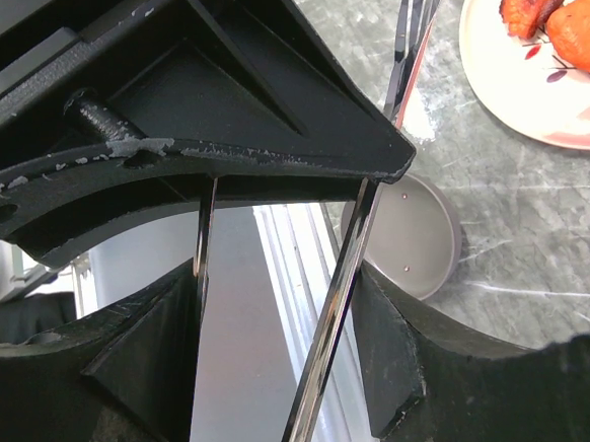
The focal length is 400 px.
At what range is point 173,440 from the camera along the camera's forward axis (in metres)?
0.108

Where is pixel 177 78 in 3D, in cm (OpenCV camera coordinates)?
(-3.1, -3.8, 10.6)

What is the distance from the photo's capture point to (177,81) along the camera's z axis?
10.6 cm

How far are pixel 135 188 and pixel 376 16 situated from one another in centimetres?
34.8

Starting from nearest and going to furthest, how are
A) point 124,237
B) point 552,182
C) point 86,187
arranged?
point 86,187 → point 552,182 → point 124,237

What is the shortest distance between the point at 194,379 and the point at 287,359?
0.325 m

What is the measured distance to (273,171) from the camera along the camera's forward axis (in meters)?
0.114

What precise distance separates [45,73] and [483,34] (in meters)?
0.334

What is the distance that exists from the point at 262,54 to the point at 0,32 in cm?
6.3

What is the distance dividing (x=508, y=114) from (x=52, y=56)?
310 mm

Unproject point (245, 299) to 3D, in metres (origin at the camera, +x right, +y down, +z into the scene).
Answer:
(-0.059, 0.093, 0.475)

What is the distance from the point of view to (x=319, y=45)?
114 millimetres

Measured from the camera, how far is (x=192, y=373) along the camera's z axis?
0.403 feet

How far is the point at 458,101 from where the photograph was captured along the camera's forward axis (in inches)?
13.28

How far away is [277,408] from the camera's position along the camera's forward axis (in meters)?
0.439

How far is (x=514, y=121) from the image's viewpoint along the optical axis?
0.983ft

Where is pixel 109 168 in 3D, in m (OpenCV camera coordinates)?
(-0.044, -0.012, 0.093)

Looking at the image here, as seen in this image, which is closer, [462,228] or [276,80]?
[276,80]

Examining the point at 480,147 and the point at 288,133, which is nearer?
the point at 288,133

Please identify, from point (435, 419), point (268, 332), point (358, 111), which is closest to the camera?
point (435, 419)

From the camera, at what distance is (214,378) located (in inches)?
19.78
